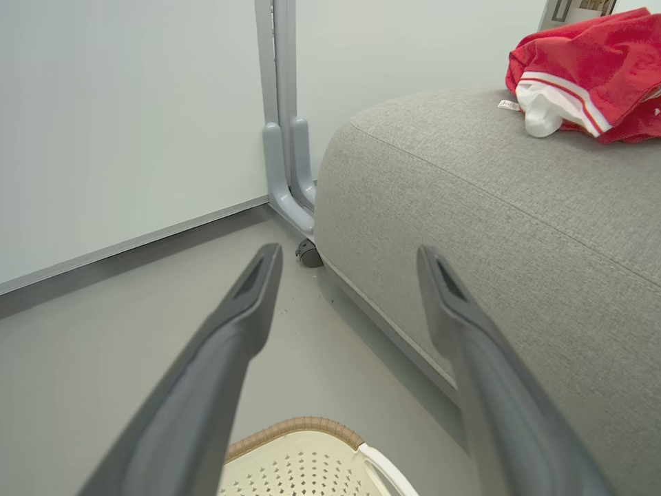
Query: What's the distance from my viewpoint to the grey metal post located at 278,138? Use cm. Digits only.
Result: 67.0
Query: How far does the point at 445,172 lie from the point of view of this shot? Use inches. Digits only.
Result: 13.2
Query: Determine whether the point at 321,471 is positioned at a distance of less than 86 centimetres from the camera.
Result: Yep
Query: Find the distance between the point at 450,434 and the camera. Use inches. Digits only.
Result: 17.8
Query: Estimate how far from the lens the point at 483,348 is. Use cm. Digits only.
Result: 6.9
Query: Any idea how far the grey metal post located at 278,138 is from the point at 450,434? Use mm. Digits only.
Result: 581
